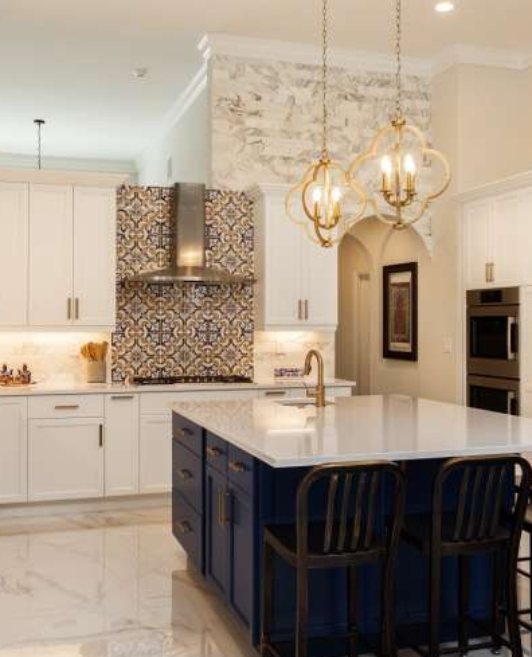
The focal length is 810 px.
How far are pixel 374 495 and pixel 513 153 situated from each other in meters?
4.97

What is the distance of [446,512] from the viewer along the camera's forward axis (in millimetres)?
3285

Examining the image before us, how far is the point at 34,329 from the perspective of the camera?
241 inches

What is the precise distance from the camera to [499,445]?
3.02 metres

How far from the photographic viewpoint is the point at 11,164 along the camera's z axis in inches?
440

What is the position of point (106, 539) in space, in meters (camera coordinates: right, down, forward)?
(-1.00, 1.33, 5.15)

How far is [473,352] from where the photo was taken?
6.54 meters

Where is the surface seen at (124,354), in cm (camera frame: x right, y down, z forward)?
(-112, 20, 642)

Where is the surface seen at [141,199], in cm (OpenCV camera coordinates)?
(-98, -102, 643)

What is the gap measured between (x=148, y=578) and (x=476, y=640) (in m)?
1.77

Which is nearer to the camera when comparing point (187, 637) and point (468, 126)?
point (187, 637)

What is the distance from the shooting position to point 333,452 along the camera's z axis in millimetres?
2872

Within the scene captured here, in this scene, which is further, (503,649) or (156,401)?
(156,401)

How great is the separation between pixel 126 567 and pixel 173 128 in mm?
5464

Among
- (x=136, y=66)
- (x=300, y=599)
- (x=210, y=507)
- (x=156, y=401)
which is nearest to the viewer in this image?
(x=300, y=599)

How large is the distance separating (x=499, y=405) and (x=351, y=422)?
289 centimetres

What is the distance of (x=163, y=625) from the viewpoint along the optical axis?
369cm

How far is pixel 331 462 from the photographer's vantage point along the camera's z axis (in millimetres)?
2794

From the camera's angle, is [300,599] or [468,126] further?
[468,126]

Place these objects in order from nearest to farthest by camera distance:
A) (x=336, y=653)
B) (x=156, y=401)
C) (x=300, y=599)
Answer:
(x=300, y=599), (x=336, y=653), (x=156, y=401)

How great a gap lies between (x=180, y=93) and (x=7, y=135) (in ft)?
10.1

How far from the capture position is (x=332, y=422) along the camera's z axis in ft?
12.0

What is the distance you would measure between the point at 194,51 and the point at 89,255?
202 centimetres
